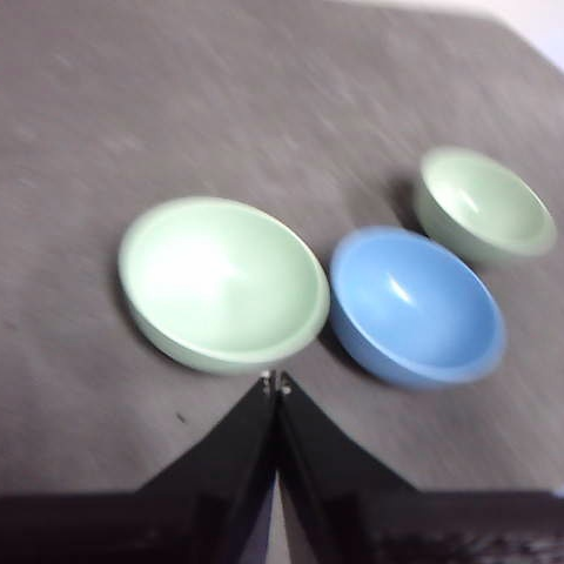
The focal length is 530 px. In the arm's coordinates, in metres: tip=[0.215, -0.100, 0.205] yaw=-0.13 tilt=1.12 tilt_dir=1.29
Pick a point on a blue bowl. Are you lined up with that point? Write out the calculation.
Blue bowl: at (420, 308)
Spot straight below the gripper: below the picture
Error right in the picture: about 0.183 m
Error up in the picture: about 0.218 m
Picture right, in the arm's axes = (cos(yaw), sin(yaw)) = (cos(-0.13), sin(-0.13)) = (0.992, -0.130)
Picture up, in the arm's axes = (-sin(yaw), cos(yaw)) = (0.130, 0.992)
Move = error right * picture right + error up * picture up = 0.183 * (0.992, -0.130) + 0.218 * (0.130, 0.992) = (0.210, 0.192) m
Goal = tip + move = (0.215, -0.100) + (0.210, 0.192) = (0.425, 0.092) m
Distance to move = sqrt(0.210^2 + 0.192^2) = 0.285 m
Lined up (within 0.02 m)? 0.285 >= 0.02, so no
